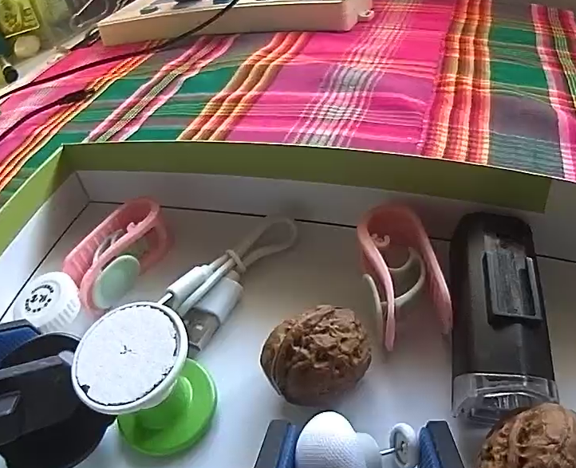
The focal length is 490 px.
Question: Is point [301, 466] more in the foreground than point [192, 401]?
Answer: yes

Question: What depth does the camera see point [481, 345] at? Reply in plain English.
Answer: Estimated at 116mm.

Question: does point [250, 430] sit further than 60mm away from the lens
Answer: yes

